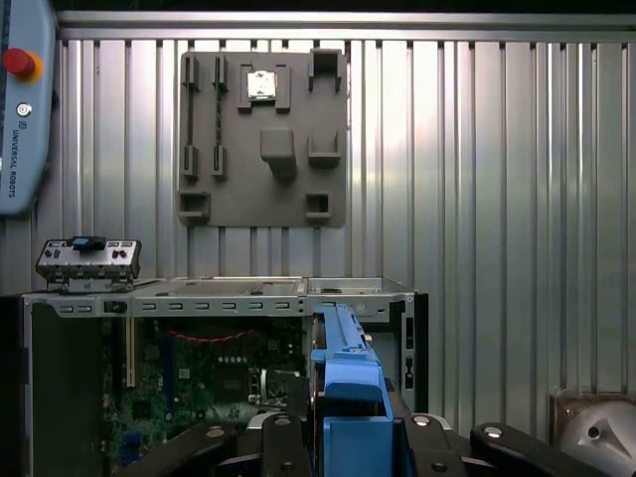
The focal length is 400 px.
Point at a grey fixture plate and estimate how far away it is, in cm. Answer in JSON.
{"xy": [262, 138], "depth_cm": 34.9}
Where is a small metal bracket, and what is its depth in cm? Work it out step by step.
Location: (89, 260)
Edges: (36, 265), (138, 265)
Size in the image = 138 − 36 = 102 px
True size ≈ 9.1 cm
Depth = focal length × true size / size in the image = 400 × 9.1 / 102 = 35.7 cm
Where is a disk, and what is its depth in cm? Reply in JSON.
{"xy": [348, 383], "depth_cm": 12.0}
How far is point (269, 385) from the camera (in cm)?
47.3
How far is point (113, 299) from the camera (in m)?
0.32
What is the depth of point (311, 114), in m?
0.49
